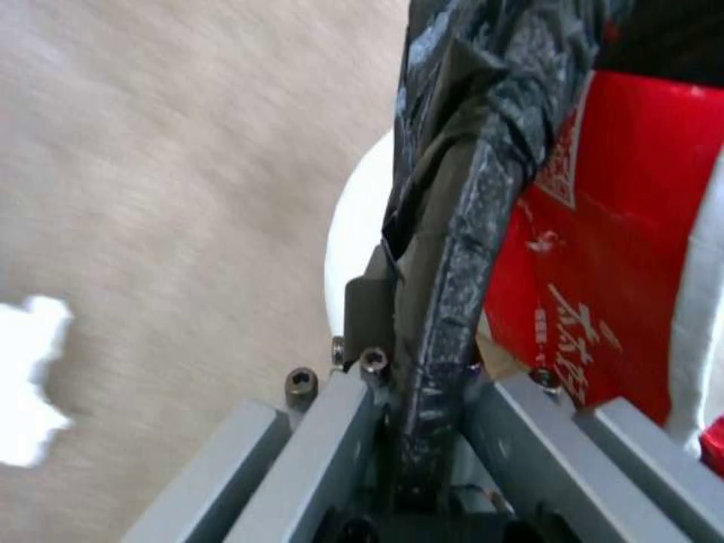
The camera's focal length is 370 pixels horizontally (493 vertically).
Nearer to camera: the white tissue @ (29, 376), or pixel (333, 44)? The nearer one is the white tissue @ (29, 376).
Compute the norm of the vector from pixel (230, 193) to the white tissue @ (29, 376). Around 21.1 centimeters.
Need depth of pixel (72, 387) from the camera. It's about 32.4 centimeters away.
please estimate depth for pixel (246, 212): 41.5 centimeters or so.
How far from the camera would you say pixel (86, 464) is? Estimated at 32.6 centimeters.
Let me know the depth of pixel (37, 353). Roughly 30.4 centimeters from the viewpoint.
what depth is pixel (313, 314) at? Looks like 45.0 centimeters.
